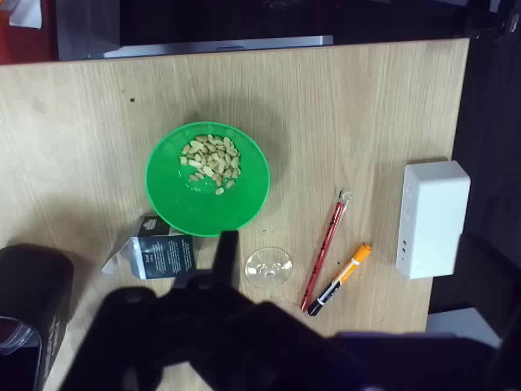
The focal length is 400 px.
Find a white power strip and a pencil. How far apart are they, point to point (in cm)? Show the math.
White power strip: pixel (436, 220), depth: about 58.9 cm
Pencil: pixel (322, 254), depth: about 66.2 cm
Offset across the image: about 17.1 cm
Depth offset = 66.2 - 58.9 = 7.3 cm
Total distance = sqrt(offset across the image^2 + depth offset^2) = sqrt(17.1^2 + 7.3^2) = 18.6 cm
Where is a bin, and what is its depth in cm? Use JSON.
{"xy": [32, 271], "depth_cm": 51.3}
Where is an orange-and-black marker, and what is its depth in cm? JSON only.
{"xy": [340, 279], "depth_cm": 68.0}
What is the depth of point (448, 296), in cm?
164.3
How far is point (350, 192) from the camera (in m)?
0.63
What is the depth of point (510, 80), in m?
1.45
